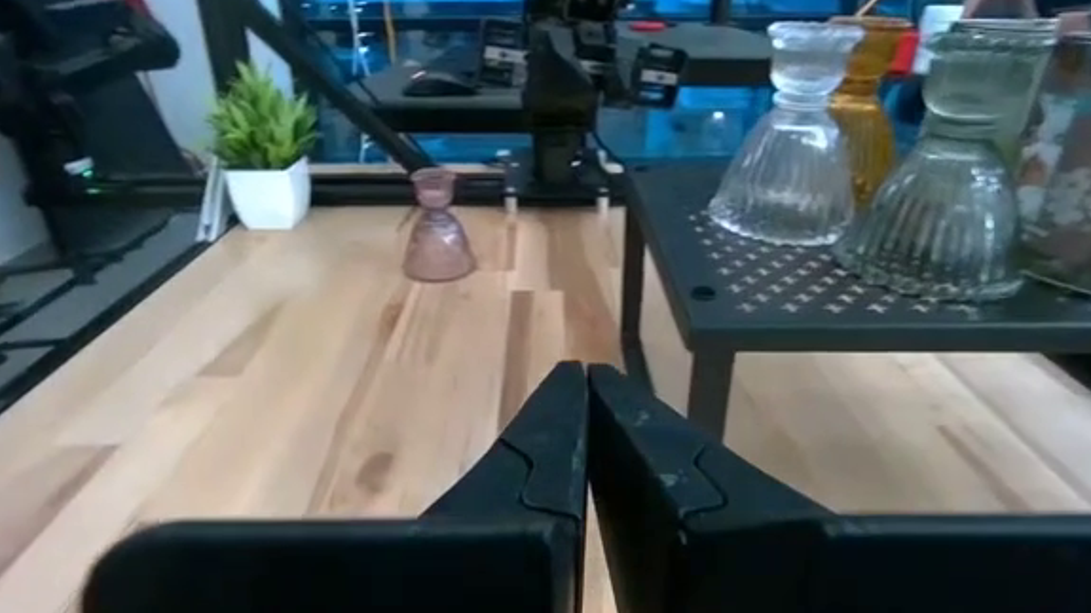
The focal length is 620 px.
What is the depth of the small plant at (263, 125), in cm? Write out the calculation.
True size ≈ 9.1 cm
Opposite edges: (236, 167), (284, 94)
Apparent size = √((284 - 236)² + (167 - 94)²) = 87 px
Distance = focal length × true size / apparent size = 620 × 9.1 / 87 = 64.9 cm
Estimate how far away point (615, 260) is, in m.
0.590
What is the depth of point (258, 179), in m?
0.641
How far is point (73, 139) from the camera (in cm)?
71.7
